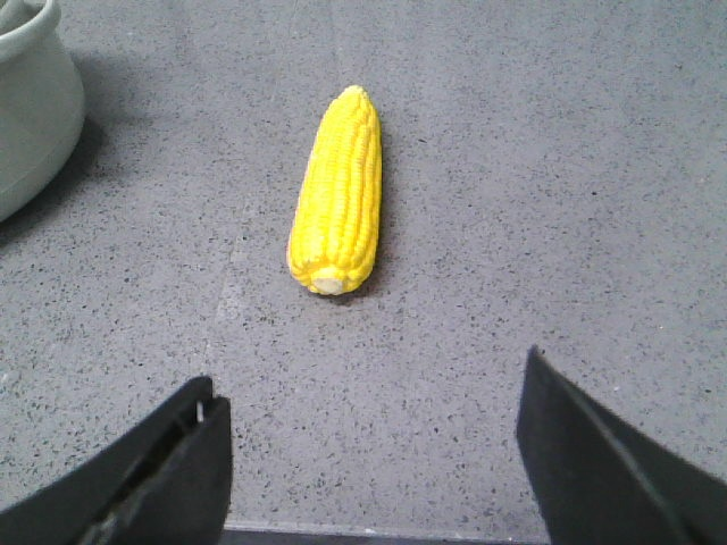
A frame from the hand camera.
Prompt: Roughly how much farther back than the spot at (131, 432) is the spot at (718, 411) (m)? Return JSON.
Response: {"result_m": 0.190}

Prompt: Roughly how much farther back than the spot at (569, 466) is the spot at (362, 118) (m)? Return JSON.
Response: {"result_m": 0.286}

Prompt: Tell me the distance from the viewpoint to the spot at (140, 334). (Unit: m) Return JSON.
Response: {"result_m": 0.325}

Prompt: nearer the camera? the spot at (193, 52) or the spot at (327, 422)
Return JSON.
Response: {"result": "spot at (327, 422)"}

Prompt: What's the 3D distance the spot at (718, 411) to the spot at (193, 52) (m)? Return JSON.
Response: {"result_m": 0.486}

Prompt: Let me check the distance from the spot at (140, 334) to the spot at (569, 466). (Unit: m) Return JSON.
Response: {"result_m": 0.284}

